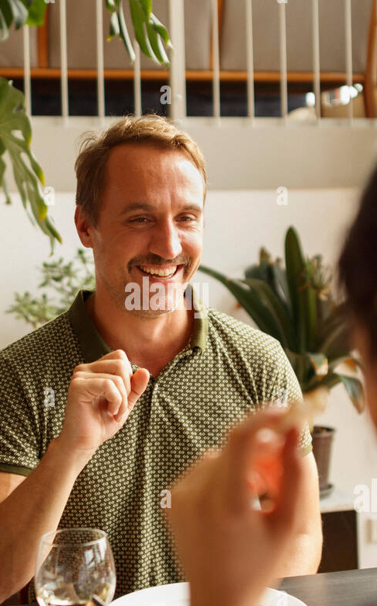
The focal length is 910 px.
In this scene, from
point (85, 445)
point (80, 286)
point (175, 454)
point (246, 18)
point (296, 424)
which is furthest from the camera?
point (246, 18)

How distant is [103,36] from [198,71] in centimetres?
42

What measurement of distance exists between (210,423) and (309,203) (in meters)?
2.07

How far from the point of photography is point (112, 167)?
1763 millimetres

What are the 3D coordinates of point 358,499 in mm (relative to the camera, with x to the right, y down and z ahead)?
(588, 679, 3130)

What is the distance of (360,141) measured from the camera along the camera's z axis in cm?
377

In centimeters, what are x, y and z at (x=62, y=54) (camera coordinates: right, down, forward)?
(-49, -96, 356)

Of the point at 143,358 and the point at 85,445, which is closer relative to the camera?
the point at 85,445

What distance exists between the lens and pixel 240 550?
508 mm

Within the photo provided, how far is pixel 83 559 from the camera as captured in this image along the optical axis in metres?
0.98

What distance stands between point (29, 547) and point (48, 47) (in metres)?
2.77

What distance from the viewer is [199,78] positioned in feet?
12.8

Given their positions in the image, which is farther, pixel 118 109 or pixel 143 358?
pixel 118 109

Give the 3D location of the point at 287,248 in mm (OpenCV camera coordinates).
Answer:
(343, -189, 3170)

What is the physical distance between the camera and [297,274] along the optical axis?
313 centimetres

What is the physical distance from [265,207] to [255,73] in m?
0.74

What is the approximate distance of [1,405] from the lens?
1.57 meters

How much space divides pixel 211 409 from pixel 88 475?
0.91 ft

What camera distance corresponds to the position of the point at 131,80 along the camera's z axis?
12.8ft

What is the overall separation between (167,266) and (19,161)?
0.74 metres

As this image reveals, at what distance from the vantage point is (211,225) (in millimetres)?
3470

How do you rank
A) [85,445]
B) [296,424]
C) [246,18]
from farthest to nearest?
[246,18] → [85,445] → [296,424]

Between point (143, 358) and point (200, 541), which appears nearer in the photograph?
point (200, 541)
